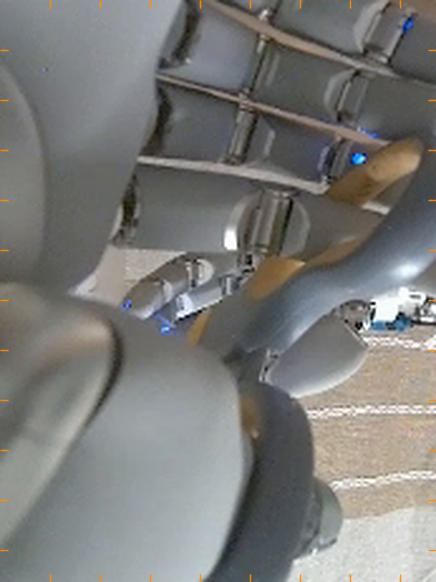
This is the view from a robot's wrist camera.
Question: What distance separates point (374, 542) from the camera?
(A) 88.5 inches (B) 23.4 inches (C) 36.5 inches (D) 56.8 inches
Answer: (C)

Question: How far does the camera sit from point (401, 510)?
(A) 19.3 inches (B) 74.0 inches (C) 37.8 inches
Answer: (C)

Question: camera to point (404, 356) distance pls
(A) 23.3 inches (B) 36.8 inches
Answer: (B)

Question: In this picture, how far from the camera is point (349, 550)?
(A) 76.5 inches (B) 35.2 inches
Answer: (B)

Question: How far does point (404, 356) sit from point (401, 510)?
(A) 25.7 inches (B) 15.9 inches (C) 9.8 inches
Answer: (C)

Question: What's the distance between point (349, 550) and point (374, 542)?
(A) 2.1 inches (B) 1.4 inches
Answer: (A)

